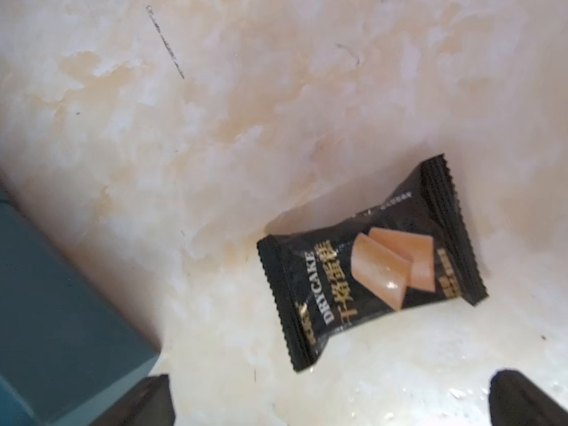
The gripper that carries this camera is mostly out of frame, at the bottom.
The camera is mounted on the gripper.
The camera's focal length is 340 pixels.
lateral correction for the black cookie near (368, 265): right
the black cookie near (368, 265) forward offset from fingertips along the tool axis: 4.6 centimeters
